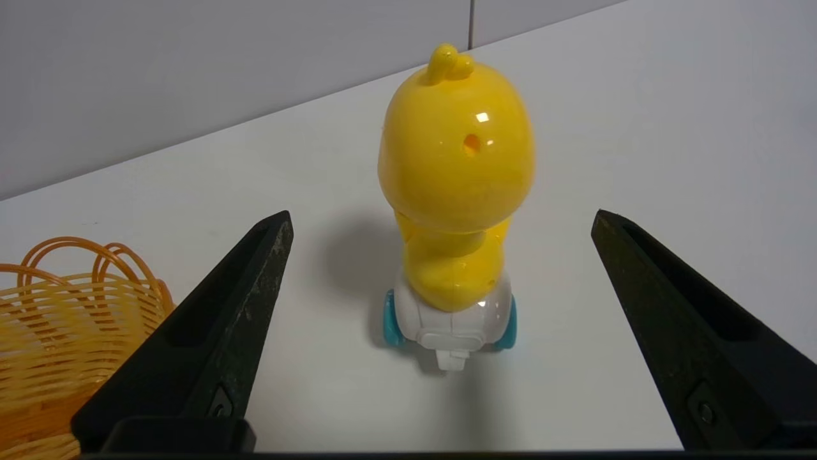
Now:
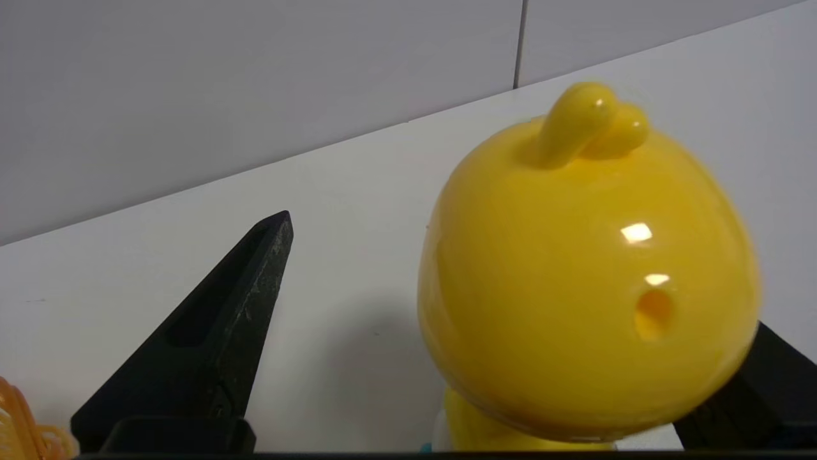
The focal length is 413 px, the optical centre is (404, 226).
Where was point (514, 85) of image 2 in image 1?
[469, 48]
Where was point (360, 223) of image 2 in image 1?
[342, 160]
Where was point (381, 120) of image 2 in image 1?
[356, 77]
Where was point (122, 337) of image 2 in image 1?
[162, 246]
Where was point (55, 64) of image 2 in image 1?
[94, 33]
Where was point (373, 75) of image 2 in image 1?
[348, 38]
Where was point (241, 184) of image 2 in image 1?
[242, 132]
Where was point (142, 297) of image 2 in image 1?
[173, 218]
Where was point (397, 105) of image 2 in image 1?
[369, 64]
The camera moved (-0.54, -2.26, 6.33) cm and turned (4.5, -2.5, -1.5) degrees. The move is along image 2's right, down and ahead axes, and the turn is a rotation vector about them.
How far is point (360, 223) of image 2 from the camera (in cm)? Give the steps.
In image 1: (342, 160)
Lens distortion: small
With the camera's turn undone = (342, 160) rotated by (-4.5, 2.5, 1.5) degrees = (362, 192)
Parallax in y = 192 - 223 = -31 px
Pixels from centre = 192 - 226 = -34 px
Depth = (focal length * move down - pixels from centre * move ahead) / parallax = (413 * (-2.26) - (-34) * 6.33) / (-31) = (-933.38 - (-215.22)) / (-31) = -718.16 / (-31) = 23.2 cm
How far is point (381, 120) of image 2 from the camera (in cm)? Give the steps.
In image 1: (356, 77)
Lens distortion: small
With the camera's turn undone = (356, 77) rotated by (-4.5, 2.5, 1.5) degrees = (379, 112)
Parallax in y = 112 - 120 = -8 px, too small to triangulate
Depth by eye: about 28.1 cm
